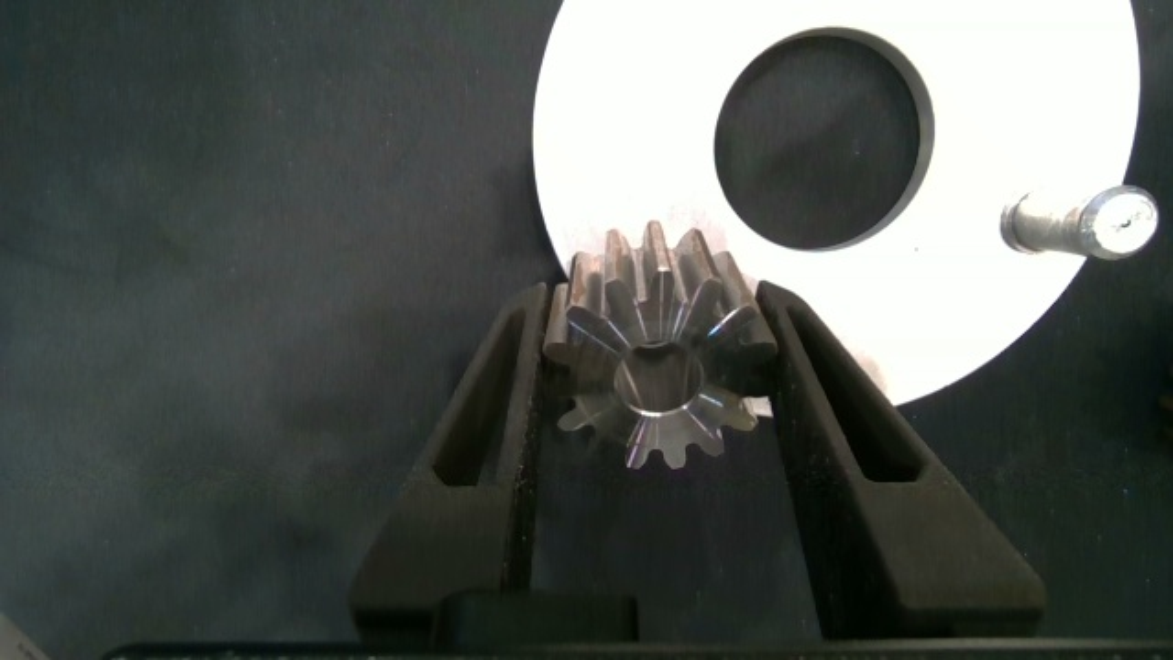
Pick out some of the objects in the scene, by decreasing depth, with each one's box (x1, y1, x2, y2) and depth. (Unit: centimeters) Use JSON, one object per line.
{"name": "white disc with hole", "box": [533, 0, 1138, 403], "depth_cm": 13.2}
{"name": "silver metal pin", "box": [1003, 185, 1158, 260], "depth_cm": 11.1}

